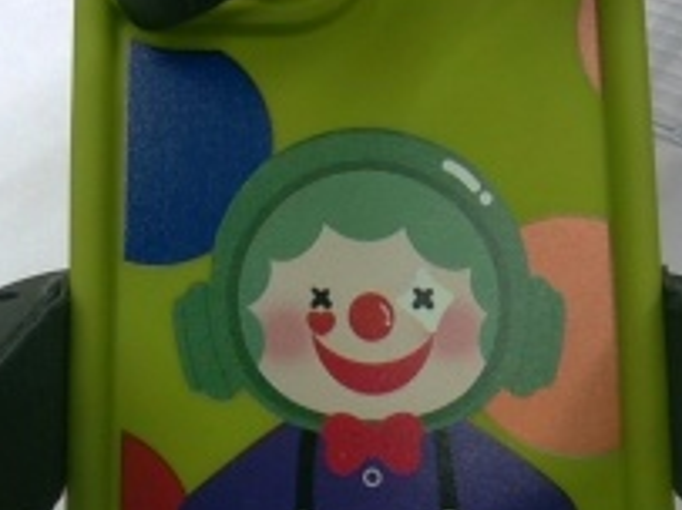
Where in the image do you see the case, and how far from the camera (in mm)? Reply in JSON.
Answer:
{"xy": [361, 196], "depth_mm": 88}

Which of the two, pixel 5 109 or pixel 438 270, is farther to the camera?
pixel 5 109

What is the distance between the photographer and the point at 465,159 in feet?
0.30

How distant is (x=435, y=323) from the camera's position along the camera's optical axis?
0.09m

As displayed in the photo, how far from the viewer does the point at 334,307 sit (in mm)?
87

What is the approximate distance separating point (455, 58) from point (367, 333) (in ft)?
0.12

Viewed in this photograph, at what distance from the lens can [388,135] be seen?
3.52 inches

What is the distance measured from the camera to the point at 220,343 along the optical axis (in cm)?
8.6

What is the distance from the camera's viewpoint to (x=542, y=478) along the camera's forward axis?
0.09 metres

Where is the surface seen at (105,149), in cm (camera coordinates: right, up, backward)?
(-2.8, 1.3, -8.7)

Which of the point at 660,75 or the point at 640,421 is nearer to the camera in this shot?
the point at 640,421

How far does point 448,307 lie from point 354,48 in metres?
0.03

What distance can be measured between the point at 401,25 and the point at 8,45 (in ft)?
0.78

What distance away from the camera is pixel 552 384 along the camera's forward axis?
8.9 centimetres

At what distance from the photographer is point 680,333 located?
0.09 metres

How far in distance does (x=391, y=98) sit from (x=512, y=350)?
0.111 feet

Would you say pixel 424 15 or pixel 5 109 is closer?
pixel 424 15

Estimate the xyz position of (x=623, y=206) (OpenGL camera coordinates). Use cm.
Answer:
(3.4, 0.6, -9.1)
